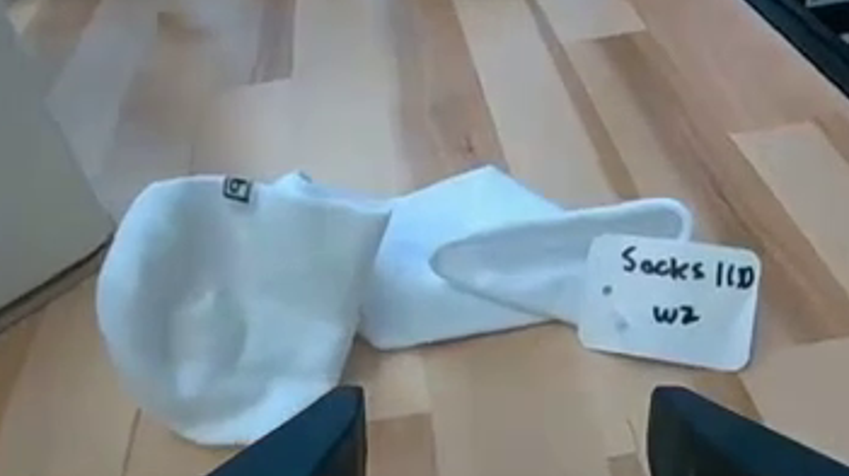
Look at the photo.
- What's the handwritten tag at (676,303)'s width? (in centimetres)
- Just about 4.9 cm.
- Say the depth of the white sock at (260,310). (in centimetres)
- Approximately 22.4 cm.
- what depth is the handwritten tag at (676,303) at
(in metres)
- I'd estimate 0.223 m.
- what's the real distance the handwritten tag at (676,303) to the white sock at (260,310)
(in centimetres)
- 11.9 cm
